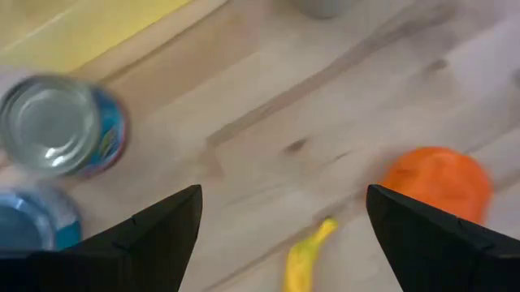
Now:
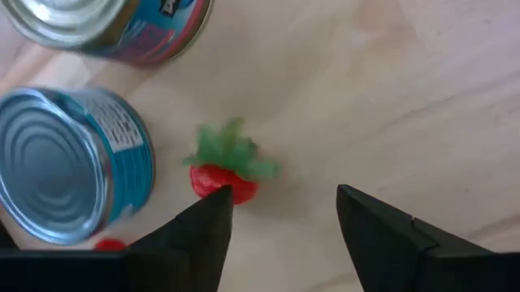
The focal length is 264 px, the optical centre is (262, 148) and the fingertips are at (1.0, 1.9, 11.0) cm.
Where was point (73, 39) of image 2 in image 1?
[60, 170]
